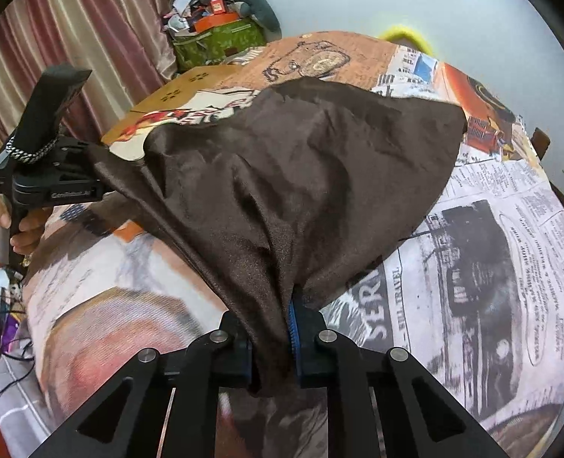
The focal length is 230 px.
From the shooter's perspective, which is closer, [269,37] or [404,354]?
[404,354]

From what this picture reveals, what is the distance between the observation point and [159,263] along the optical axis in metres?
0.136

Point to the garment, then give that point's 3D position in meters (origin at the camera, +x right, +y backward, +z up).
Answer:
(295,167), at (0.010, -0.159, 0.043)

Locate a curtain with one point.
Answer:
(88, 32)

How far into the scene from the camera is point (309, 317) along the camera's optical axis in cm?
8.9

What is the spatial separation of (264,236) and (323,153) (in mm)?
82

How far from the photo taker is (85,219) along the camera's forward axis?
174 millimetres

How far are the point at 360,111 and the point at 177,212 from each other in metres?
0.186

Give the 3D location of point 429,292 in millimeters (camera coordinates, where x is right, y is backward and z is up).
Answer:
(101, -130, -42)

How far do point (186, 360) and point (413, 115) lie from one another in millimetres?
252

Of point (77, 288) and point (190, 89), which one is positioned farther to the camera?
point (190, 89)

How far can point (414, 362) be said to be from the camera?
0.195 feet

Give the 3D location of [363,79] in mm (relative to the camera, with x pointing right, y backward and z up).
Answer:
(166, -372, 298)

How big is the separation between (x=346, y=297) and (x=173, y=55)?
2.037 m

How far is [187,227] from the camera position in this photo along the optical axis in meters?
0.126

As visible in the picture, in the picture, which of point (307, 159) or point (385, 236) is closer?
point (385, 236)

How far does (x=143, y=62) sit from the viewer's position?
3.711 feet

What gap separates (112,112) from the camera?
44.96 inches

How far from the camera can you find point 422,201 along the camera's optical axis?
0.145 metres
